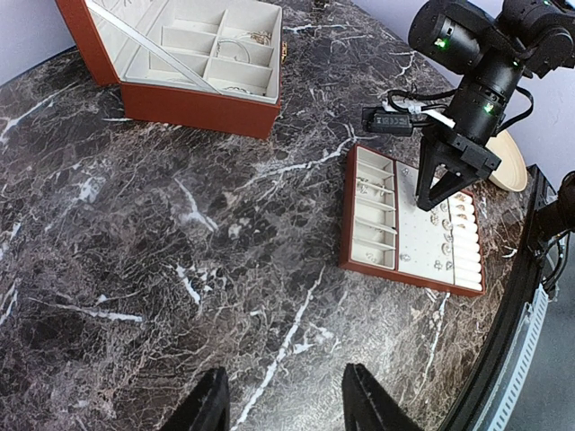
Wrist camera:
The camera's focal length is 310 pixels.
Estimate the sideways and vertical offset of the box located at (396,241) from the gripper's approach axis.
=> Right by 4.9 inches, down by 2.7 inches.
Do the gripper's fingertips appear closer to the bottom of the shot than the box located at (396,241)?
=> Yes.
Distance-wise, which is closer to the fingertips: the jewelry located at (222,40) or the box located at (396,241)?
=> The box.
